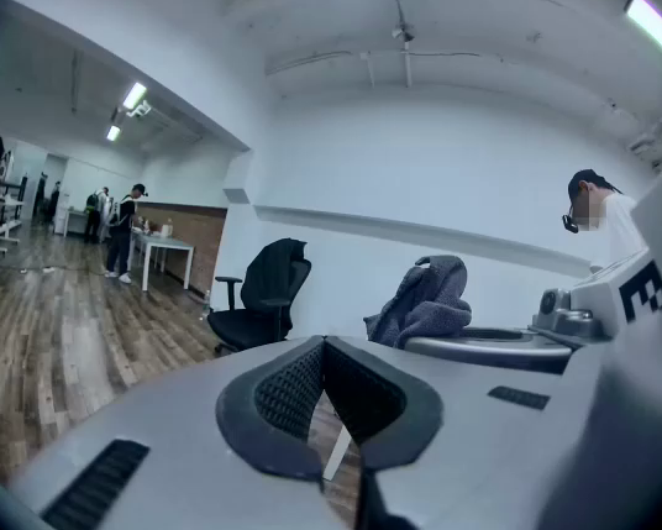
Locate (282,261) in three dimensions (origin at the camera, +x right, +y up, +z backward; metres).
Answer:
(-0.420, 0.029, -1.571)

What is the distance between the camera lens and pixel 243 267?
81.33 inches

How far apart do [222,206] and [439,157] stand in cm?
267.4

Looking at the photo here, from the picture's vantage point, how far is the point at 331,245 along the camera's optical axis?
1854 mm

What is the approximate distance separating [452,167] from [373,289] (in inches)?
51.54

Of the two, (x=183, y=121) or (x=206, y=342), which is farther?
(x=183, y=121)

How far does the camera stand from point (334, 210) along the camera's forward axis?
1686 millimetres

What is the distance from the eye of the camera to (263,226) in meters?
2.15

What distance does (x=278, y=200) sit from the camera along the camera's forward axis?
6.232 feet

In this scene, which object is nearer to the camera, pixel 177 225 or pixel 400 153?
pixel 400 153

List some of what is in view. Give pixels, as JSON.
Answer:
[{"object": "cloth", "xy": [427, 302]}]

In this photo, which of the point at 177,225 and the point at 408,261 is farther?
the point at 177,225

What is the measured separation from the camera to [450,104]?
1.30 metres

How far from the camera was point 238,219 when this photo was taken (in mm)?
2080

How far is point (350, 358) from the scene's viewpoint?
9.4cm

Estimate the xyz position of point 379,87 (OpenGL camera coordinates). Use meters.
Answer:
(0.585, 1.982, -1.527)

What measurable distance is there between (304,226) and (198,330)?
1632mm

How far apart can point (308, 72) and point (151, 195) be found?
4764 millimetres
